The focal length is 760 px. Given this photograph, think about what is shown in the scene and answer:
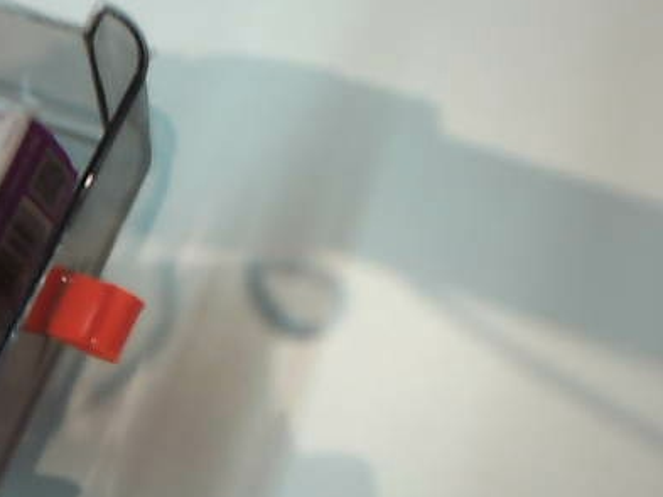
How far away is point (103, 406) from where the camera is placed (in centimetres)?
23.2

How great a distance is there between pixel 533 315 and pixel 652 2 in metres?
0.162

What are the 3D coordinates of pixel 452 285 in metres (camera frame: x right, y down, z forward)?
(0.042, 0.013, 0.267)

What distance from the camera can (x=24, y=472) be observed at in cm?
22.0

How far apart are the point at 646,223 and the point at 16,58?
220 millimetres

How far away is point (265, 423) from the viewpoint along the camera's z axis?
0.236 m

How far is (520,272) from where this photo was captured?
273mm

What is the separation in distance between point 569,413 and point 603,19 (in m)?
0.174

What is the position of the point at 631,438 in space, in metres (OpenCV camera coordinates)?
(0.097, 0.062, 0.250)

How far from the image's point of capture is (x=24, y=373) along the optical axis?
16.3 centimetres

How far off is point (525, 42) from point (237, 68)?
118 millimetres

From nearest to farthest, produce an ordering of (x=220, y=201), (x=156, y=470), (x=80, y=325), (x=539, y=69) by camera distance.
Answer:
(x=80, y=325), (x=156, y=470), (x=220, y=201), (x=539, y=69)

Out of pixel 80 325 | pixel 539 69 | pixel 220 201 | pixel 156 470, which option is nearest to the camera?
pixel 80 325

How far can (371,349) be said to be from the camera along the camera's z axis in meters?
0.252

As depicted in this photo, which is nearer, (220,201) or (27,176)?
(27,176)

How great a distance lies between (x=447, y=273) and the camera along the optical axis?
0.882 ft

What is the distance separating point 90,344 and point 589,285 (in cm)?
18.0

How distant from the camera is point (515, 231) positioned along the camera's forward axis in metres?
0.280

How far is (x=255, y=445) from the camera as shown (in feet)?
0.764

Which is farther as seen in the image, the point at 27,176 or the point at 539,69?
the point at 539,69

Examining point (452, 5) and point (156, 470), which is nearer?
point (156, 470)

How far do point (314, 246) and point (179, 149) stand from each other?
0.202ft

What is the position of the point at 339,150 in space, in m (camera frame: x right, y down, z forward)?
(0.003, -0.036, 0.287)
